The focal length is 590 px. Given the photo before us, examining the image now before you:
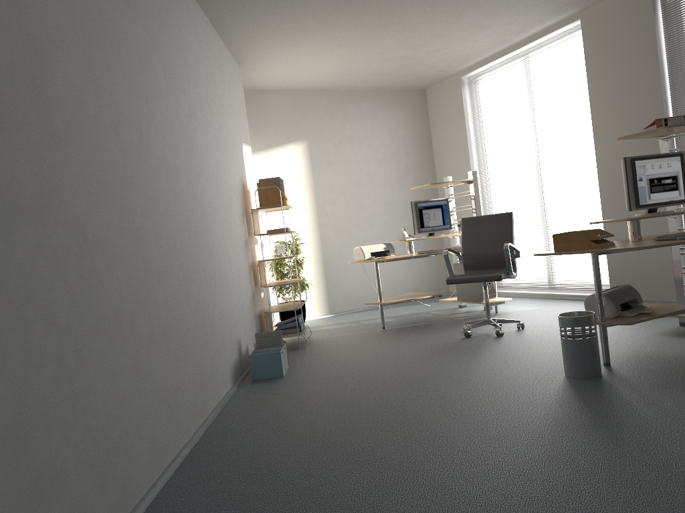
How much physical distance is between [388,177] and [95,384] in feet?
21.3

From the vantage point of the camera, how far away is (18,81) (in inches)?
74.1

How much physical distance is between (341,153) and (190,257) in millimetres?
4655

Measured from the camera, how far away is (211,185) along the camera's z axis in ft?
14.4

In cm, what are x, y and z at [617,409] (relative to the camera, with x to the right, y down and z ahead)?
(134, 74, 288)

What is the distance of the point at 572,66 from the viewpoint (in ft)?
21.2

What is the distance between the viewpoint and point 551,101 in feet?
22.2

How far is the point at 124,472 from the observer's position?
2.31 metres

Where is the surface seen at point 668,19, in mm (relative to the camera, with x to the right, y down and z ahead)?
(2922, -2131, 5316)

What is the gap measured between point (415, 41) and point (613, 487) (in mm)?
5266

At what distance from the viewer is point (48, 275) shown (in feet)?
6.29

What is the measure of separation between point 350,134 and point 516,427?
5.83m

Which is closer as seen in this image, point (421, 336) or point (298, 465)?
point (298, 465)

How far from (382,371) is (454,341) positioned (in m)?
1.03

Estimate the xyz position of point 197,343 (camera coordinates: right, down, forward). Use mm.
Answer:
(-863, 518, 3519)

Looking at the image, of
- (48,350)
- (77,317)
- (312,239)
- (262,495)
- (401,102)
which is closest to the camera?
(48,350)

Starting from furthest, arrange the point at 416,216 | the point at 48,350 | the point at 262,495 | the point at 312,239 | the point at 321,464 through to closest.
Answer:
the point at 312,239 → the point at 416,216 → the point at 321,464 → the point at 262,495 → the point at 48,350

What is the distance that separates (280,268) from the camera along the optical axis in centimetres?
693

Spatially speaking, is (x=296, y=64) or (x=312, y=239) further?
(x=312, y=239)

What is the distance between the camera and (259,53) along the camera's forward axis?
20.1ft

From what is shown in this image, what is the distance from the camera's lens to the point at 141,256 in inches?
109

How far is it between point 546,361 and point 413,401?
1.13 m

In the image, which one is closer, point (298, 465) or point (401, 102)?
point (298, 465)
